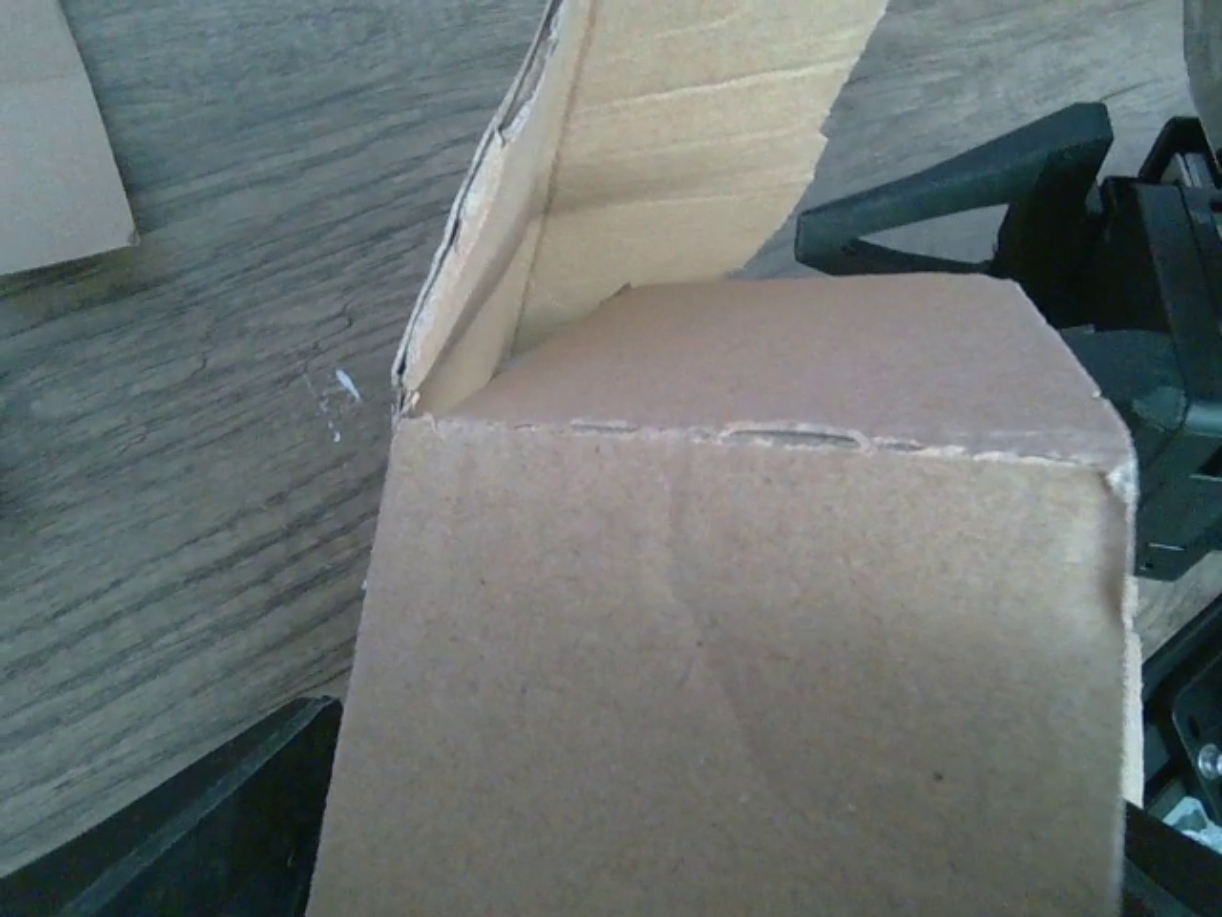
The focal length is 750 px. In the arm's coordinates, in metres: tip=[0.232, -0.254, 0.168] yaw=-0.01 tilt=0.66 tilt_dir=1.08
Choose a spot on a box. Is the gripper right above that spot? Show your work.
Box: pixel (749, 602)
Where the gripper would land: (623, 737)
Gap right in the image ~ -0.006 m (measured in the arm's xy plane; from this camera angle, the point appears right of the landing spot)
Gap up in the image ~ 0.019 m
Image right, in the arm's axes = (cos(yaw), sin(yaw)) = (cos(-0.01), sin(-0.01)) = (1.000, -0.010)
Image up, in the arm's axes = (-sin(yaw), cos(yaw)) = (0.010, 1.000)
Move = gap right * image right + gap up * image up = -0.006 * (1.000, -0.010) + 0.019 * (0.010, 1.000) = (-0.006, 0.019) m
Goal = tip + move = (0.232, -0.254) + (-0.006, 0.019) = (0.226, -0.235) m
Length of the move = sqrt((-0.006)**2 + 0.019**2) = 0.01992 m
Lined up (within 0.02 m)? 0.01992 < 0.02, so yes
